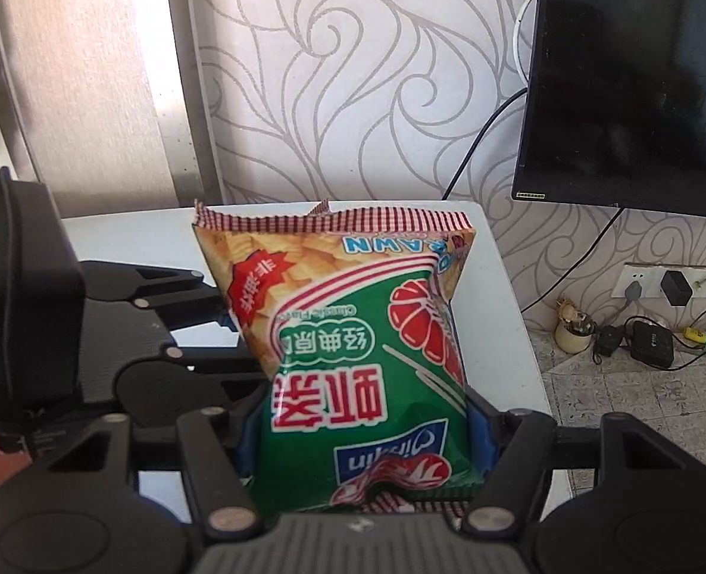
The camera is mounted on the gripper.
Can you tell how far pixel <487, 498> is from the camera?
6.1 centimetres.
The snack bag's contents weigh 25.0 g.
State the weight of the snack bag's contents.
The snack bag's contents weigh 25.0 g.
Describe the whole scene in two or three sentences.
A black robotic gripper holds a green and orange snack bag, which appears upside down, in front of a white table. Behind it is a wall with grey swirling patterns and a dark screen at the upper right. Another black mechanical device is on the left, and a power outlet with plugs and cables is on the right.
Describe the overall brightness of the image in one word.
Bright
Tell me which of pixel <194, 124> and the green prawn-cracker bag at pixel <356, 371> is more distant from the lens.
Pixel <194, 124>.
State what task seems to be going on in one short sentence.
A gripper is grasping and holding a snack bag above or near a white table.
